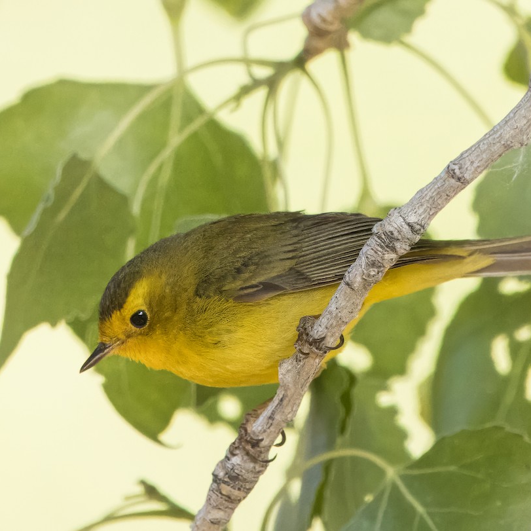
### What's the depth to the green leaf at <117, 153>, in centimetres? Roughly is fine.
It's 29 cm away.

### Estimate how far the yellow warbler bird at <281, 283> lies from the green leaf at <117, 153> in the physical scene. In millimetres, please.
Estimated: 52 mm.

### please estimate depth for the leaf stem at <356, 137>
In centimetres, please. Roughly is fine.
Its depth is about 28 cm.

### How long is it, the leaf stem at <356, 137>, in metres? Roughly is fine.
Around 0.04 m, longest side.

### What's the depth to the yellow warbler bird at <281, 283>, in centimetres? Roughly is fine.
Close to 27 cm.

